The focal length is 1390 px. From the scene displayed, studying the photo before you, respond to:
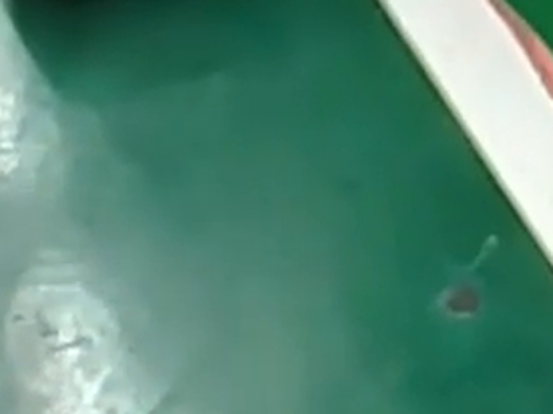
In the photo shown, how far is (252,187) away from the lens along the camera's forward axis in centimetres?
48.2

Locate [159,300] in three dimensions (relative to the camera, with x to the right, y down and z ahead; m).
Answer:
(-0.037, 0.030, 0.449)

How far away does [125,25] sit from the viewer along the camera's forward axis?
54.4 cm

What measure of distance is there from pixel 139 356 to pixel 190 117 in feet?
0.378

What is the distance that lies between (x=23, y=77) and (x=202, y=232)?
4.19 inches

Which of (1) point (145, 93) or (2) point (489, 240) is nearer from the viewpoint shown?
(2) point (489, 240)

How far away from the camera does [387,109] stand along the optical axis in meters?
0.499

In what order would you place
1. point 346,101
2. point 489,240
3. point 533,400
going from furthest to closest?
point 346,101
point 489,240
point 533,400

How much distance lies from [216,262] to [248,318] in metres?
0.027

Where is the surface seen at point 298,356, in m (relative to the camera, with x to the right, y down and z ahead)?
(0.007, 0.046, 0.430)

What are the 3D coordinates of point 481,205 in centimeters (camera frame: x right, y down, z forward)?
(6.9, 0.0, 46.8)

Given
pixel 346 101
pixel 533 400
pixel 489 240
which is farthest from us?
pixel 346 101

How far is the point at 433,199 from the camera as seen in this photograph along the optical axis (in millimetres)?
468

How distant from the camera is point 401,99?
1.648ft

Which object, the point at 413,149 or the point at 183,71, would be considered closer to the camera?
the point at 413,149

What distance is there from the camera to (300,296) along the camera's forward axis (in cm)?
44.6

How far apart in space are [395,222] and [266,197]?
47mm

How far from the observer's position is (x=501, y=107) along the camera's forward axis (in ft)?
1.634

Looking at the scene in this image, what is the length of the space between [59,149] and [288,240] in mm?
97

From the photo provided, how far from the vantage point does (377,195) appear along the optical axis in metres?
0.470

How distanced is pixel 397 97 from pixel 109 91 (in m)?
0.112

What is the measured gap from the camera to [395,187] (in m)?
0.471
